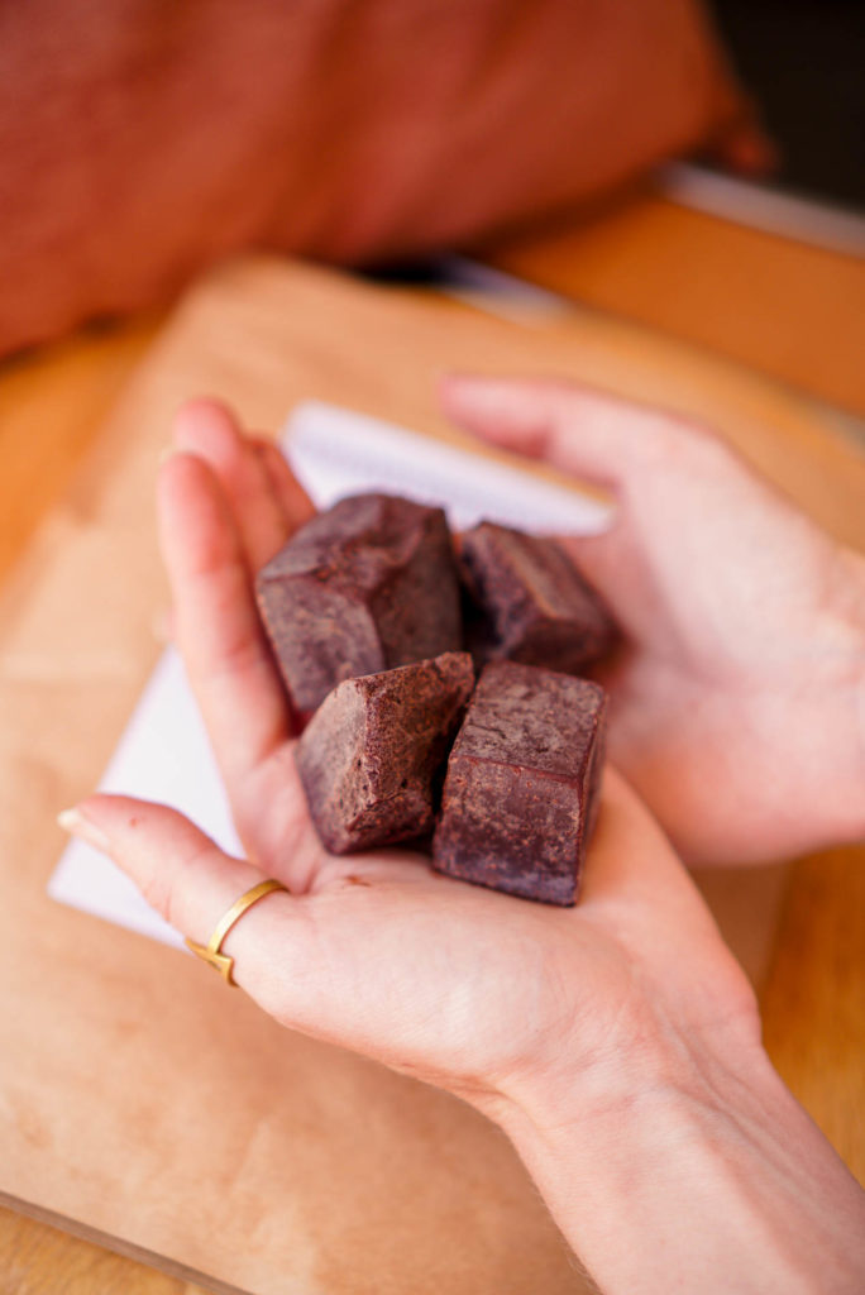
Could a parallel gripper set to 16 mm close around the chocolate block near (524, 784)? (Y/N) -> N
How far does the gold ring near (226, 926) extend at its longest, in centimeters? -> 2.0 cm
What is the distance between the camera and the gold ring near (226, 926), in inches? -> 11.4 in
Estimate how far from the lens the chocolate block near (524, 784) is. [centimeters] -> 30.6 cm
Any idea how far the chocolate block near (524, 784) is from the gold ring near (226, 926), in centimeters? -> 6.6 cm
